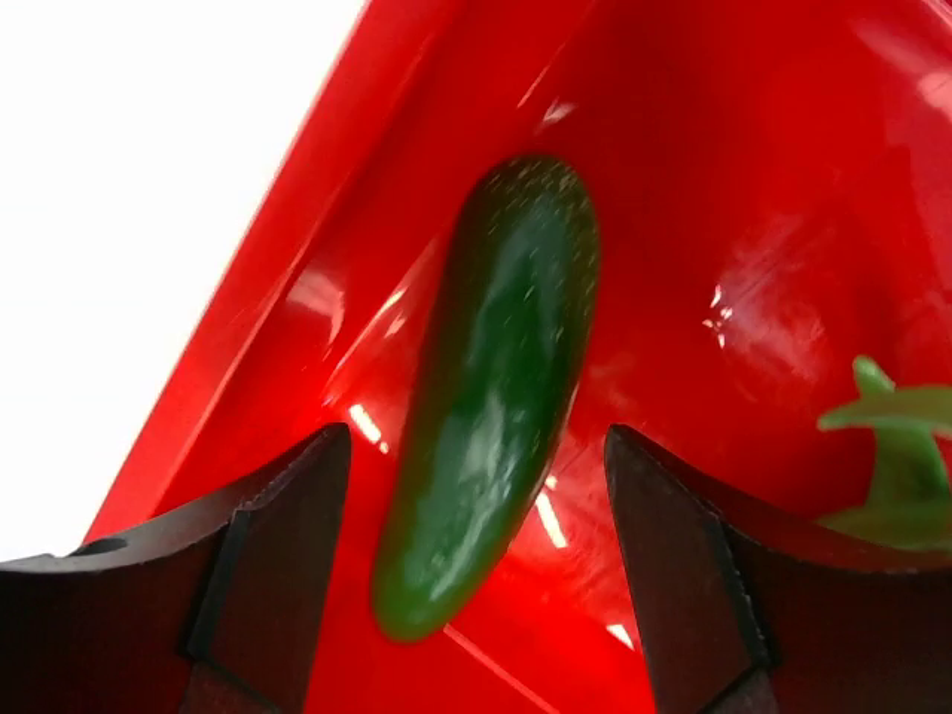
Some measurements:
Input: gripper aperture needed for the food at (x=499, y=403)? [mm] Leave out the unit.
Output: 43
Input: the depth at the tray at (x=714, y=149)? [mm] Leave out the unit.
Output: 150
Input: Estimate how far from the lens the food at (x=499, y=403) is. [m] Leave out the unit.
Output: 0.148
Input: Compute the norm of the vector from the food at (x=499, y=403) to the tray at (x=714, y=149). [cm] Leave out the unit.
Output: 8.7
